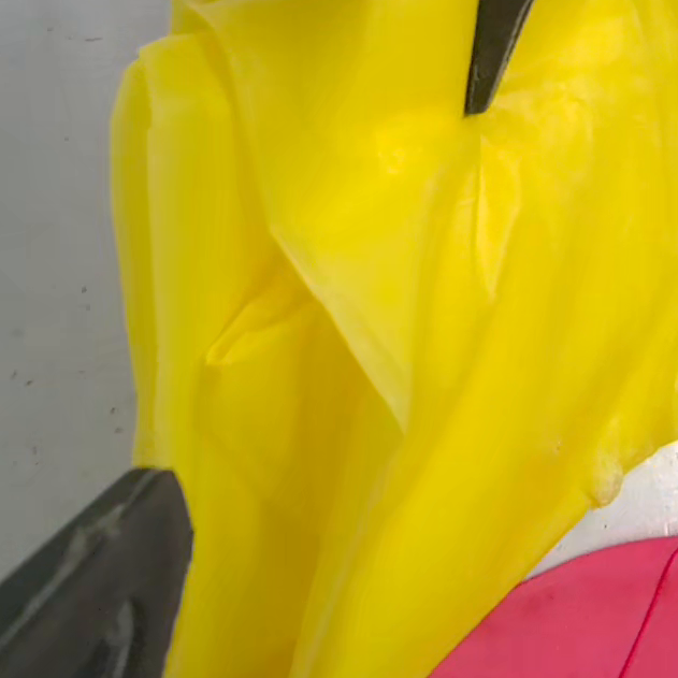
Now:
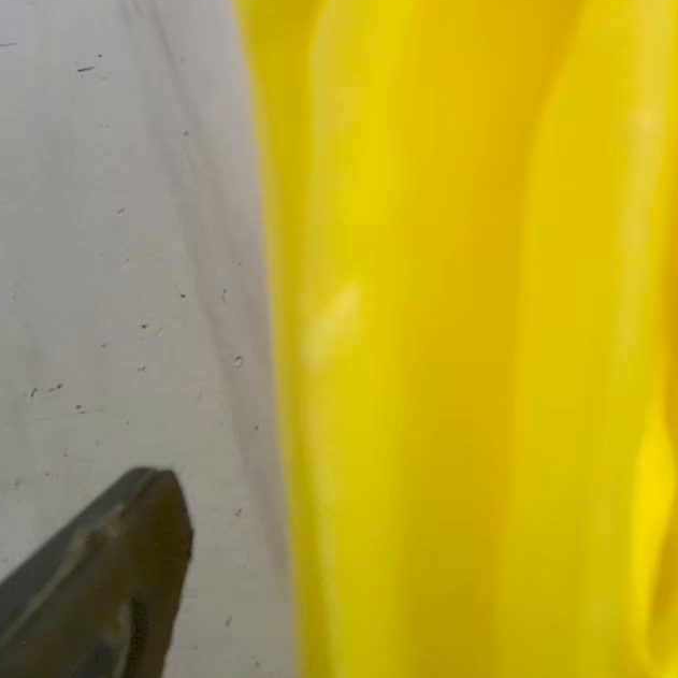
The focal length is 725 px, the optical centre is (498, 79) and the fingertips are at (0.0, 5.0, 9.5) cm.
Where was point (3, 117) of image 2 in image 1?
[100, 105]
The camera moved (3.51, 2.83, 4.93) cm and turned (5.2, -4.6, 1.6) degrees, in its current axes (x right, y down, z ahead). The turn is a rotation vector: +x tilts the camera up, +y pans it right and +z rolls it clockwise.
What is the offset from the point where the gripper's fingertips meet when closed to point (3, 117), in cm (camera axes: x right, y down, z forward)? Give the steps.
Match in image 1: (100, 105)
Lens distortion: small
Without the rotation = (100, 105) rotated by (-5.2, 4.6, -1.6) degrees = (172, 179)
Shift in x = 172 - 3 = 169 px
Pixels from centre = 172 - 498 = -326 px
Depth = (focal length × move right - pixels from centre × move ahead) / shift = (725 × 3.51 - (-326) × 4.93) / 169 = (2544.75 - (-1607.18)) / 169 = 4151.93 / 169 = 24.6 cm
Right of the camera = (x - centre x) × depth / focal length = (3 - 498) × 24.6 / 725 = -16.8 cm
Down from the camera = (y - centre y) × depth / focal length = (117 - 79) × 24.6 / 725 = 1.3 cm
From the fingertips = (right, down, depth) - fingertips = (-16.8, 1.3, 24.6) - (0.0, 5.0, 9.5) = (-16.8, -3.7, 15.1) cm
Between the fingers? no
